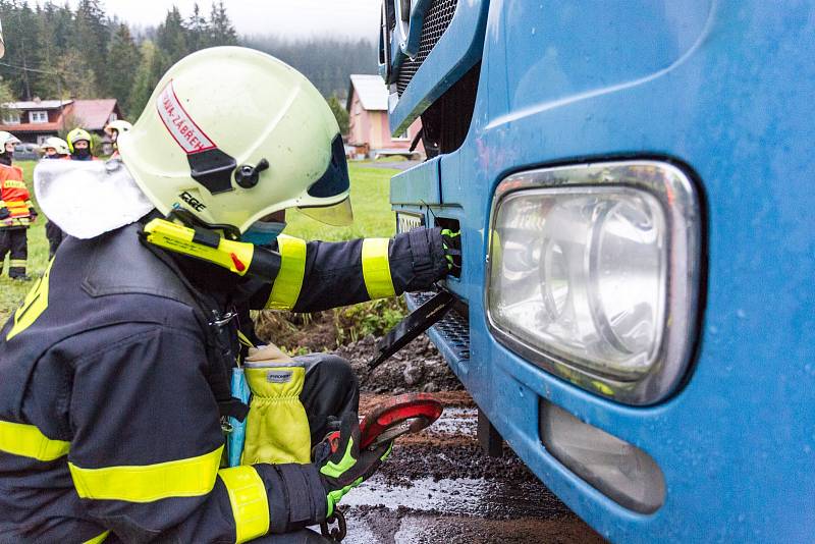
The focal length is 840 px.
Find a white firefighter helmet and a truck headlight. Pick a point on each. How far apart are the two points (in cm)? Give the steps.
White firefighter helmet: pixel (238, 143), depth ≈ 107.8 cm
Truck headlight: pixel (598, 275), depth ≈ 82.5 cm
Gap across the image ≈ 43.6 cm
Depth gap = 107.8 - 82.5 = 25.3 cm
Straight-line distance = sqrt(gap across the image^2 + depth gap^2) = sqrt(43.6^2 + 25.3^2) = 50.4 cm
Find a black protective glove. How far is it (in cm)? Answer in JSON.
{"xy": [346, 460], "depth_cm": 113.9}
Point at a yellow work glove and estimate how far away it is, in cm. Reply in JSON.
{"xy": [275, 409], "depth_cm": 127.8}
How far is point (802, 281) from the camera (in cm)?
70.0
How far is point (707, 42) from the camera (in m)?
0.733
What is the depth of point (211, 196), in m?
1.090
